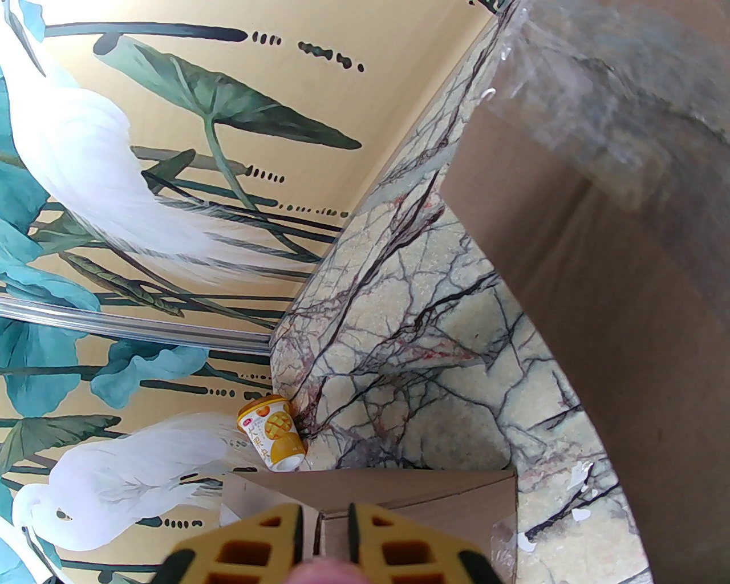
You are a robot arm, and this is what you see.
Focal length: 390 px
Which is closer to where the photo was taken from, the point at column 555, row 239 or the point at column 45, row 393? point at column 555, row 239
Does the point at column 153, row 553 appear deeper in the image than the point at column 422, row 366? Yes
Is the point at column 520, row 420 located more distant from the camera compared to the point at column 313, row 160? No
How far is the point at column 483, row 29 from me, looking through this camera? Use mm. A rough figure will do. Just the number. 331
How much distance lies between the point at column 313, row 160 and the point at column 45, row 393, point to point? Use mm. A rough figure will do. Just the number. 668
